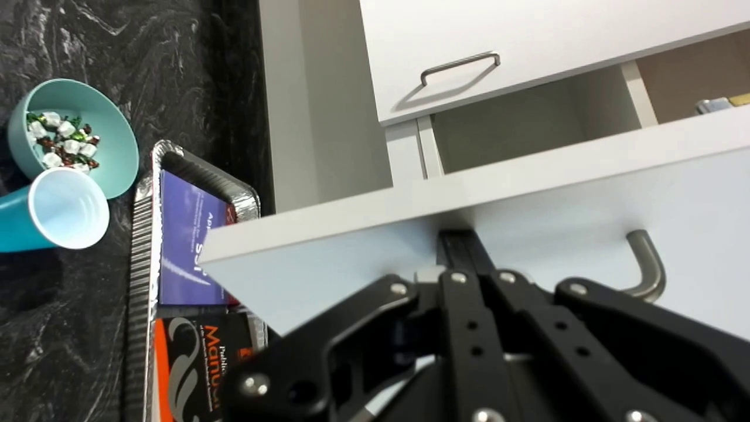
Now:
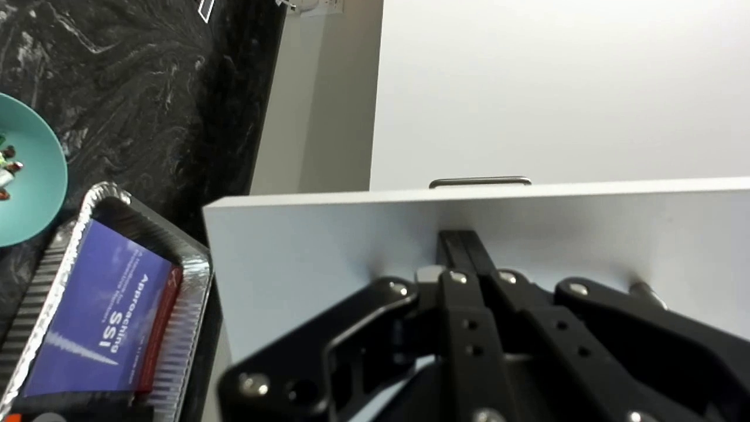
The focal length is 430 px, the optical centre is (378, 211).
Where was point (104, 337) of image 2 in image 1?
[196, 264]
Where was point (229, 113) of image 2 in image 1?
[231, 67]
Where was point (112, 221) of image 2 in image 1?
[175, 172]
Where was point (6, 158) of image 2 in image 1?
[86, 134]
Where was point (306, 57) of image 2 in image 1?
out of view
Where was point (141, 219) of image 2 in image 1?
[195, 168]
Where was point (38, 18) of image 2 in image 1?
[67, 13]
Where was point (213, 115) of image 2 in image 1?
[219, 72]
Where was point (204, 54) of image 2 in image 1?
[196, 16]
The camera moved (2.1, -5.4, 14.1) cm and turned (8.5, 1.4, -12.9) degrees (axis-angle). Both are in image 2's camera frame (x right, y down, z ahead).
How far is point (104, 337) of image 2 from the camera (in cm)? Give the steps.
Match in image 1: (196, 264)
Lens distortion: small
Without the rotation = (196, 264) rotated by (-8.5, -1.4, 12.9) degrees = (164, 286)
Shift in x = 164 − 104 = 60 px
Pixels from centre = 164 − 378 = -214 px
Depth = (focal length × move right − pixels from centre × move ahead) ÷ shift = (430 × 2.1 − (-214) × 14.1) ÷ 60 = (903 − (-3017.4)) ÷ 60 = 3920.4 ÷ 60 = 65.3 cm
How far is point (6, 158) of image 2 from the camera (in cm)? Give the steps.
Match in image 1: (86, 134)
Lens distortion: small
Without the rotation = (86, 134) rotated by (-8.5, -1.4, 12.9) degrees = (96, 134)
Shift in x = 96 − 6 = 90 px
Pixels from centre = 96 − 378 = -282 px
Depth = (focal length × move right − pixels from centre × move ahead) ÷ shift = (430 × 2.1 − (-282) × 14.1) ÷ 90 = (903 − (-3976.2)) ÷ 90 = 4879.2 ÷ 90 = 54.2 cm
